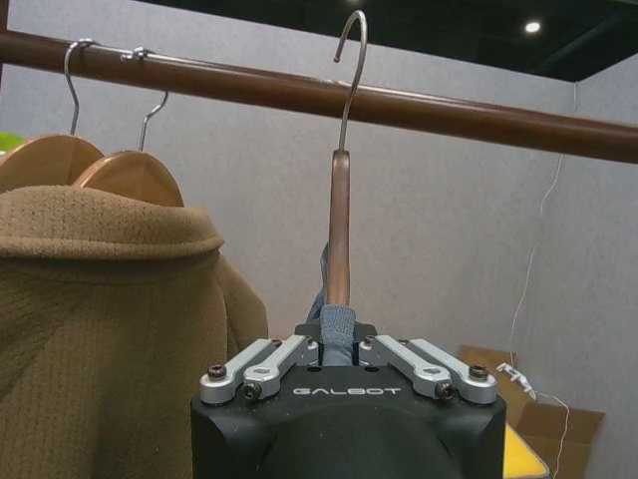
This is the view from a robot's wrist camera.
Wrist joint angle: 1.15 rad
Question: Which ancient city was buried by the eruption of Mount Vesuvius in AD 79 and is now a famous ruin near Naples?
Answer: Pompeii

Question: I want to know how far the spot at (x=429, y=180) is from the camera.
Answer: 196 cm.

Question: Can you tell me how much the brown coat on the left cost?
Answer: No, I can't tell the coat's price from what I see.

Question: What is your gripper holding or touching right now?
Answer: My gripper appears to be gripping a blue-grey garment on a wooden hanger.

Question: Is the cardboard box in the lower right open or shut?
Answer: The cardboard box looks open, with its flaps spread out.

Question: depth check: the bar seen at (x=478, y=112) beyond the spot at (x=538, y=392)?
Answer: No.

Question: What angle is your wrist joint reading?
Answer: 1.15 rad

